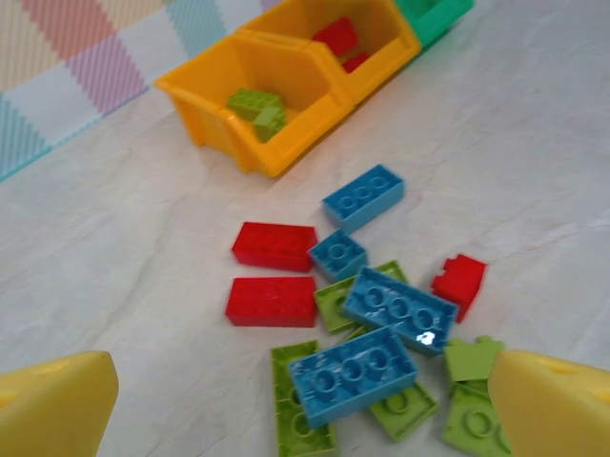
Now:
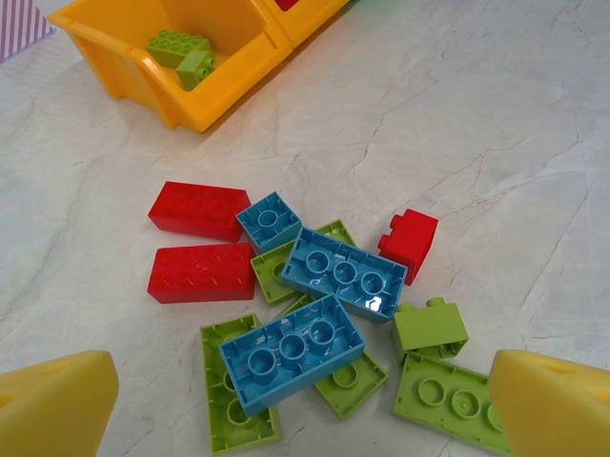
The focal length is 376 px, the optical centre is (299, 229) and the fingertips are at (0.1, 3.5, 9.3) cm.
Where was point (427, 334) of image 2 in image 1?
[475, 368]
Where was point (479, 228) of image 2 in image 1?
[529, 273]
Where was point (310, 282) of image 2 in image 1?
[368, 314]
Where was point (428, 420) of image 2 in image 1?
[476, 450]
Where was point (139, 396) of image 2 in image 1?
[214, 406]
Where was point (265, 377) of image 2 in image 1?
[327, 394]
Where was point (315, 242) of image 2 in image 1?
[373, 279]
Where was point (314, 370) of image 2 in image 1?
[370, 392]
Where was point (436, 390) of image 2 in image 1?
[483, 422]
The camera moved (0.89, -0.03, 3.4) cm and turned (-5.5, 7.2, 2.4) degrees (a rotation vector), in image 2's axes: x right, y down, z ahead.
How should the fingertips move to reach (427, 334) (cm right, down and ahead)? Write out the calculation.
In image 1: (475, 368)
Lens distortion: small
Corrected for the turn = (475, 368) rotated by (5.5, -7.2, -2.4) degrees = (421, 317)
Disparity in y = 317 - 334 = -17 px
Pixels from centre = 317 - 229 = 88 px
Depth = (focal length * move down - pixels from centre * move ahead) / disparity = (376 * (-0.03) - 88 * 3.4) / (-17) = (-11.28 - 299.2) / (-17) = -310.48 / (-17) = 18.3 cm
Right of the camera = (x - centre x) * depth / focal length = (427 - 299) * 18.3 / 376 = 6.2 cm
Down from the camera = (y - centre y) * depth / focal length = (334 - 229) * 18.3 / 376 = 5.1 cm
Offset = (right, down, depth) - fingertips = (6.2, 5.1, 18.3) - (0.1, 3.5, 9.3) = (6.1, 1.6, 9.0) cm
Between the fingers? no
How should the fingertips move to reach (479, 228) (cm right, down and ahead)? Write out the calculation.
In image 1: (529, 273)
Lens distortion: small, but there's too little parallax to triangulate reliably
Depth by eye ~ 24.1 cm
Right of the camera ~ 11.7 cm
Down from the camera ~ -0.1 cm
Offset = (right, down, depth) - fingertips = (11.7, -0.1, 24.1) - (0.1, 3.5, 9.3) = (11.6, -3.6, 14.8) cm
Between the fingers? no
